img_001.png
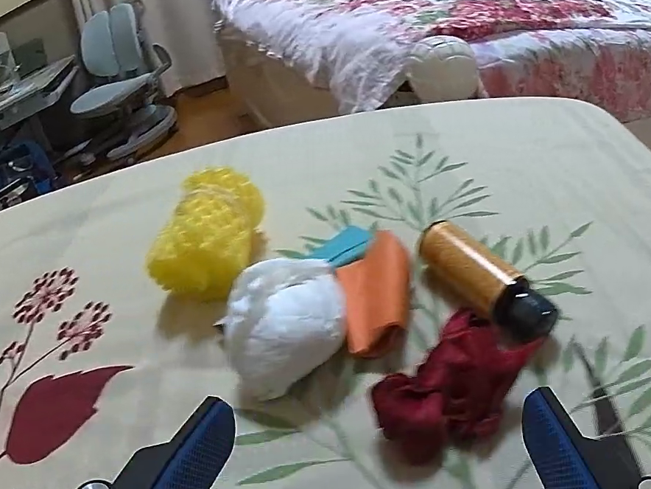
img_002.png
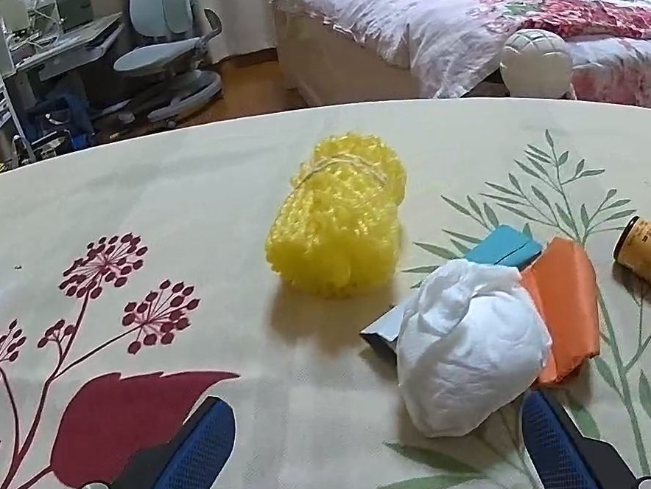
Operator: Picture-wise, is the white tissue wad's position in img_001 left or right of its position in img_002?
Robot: left
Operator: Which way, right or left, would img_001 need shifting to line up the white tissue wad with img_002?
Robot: right
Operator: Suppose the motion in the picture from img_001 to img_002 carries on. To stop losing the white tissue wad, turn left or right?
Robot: right
